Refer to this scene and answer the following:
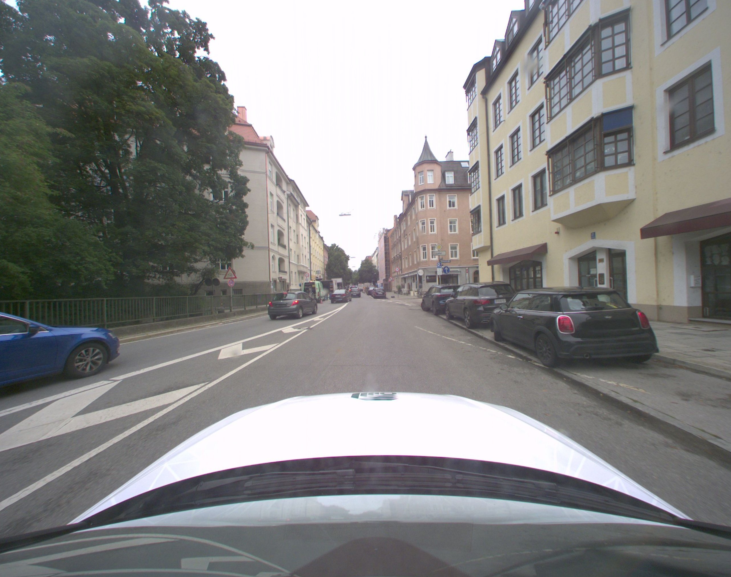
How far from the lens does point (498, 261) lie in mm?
16774

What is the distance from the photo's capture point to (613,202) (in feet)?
30.6

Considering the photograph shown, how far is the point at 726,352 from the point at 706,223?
11.8 feet

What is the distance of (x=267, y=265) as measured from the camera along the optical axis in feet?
107

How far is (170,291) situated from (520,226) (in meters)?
24.1

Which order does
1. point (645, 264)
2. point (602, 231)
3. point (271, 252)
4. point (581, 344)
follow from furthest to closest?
point (271, 252), point (602, 231), point (645, 264), point (581, 344)

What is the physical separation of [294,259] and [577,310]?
1767 inches

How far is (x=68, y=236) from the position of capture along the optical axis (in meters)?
12.2

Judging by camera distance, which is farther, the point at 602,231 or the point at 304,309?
the point at 304,309

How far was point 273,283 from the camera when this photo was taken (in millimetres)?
35112

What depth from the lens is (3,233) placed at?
10.8m

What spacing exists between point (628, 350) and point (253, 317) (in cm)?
1727

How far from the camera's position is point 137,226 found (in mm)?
18001

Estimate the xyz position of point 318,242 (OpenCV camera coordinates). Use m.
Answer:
(-12.98, -12.42, 76.54)

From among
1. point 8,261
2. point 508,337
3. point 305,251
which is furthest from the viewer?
point 305,251

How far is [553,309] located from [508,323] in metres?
1.71

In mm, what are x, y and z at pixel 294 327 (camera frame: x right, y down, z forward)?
(-2924, 1582, 11584)

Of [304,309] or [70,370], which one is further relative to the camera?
[304,309]

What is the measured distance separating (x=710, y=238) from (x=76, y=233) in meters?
23.0

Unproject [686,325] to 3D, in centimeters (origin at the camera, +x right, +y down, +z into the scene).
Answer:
(878, 100, 741)

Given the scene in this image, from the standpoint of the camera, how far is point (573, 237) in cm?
1177

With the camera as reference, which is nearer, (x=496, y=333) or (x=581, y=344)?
(x=581, y=344)

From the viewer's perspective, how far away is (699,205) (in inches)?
287
